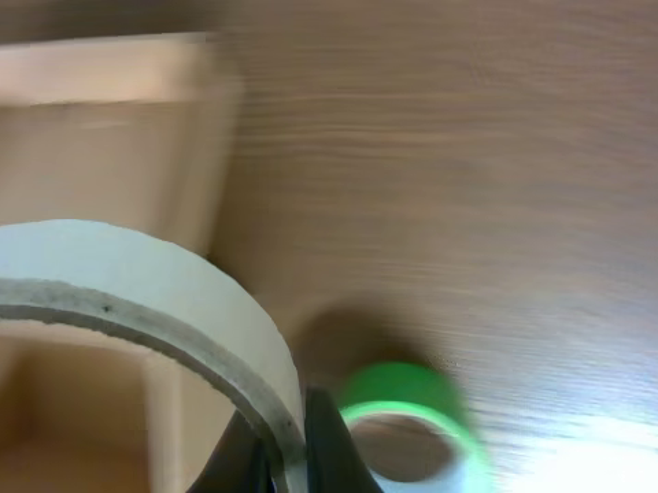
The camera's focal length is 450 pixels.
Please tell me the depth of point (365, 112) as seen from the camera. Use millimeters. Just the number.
257
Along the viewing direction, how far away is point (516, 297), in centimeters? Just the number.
25.8
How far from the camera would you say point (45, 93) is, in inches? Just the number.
9.8
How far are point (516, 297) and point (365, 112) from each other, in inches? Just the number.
5.3
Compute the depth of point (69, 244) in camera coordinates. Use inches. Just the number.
2.9
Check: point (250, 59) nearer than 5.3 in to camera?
nope
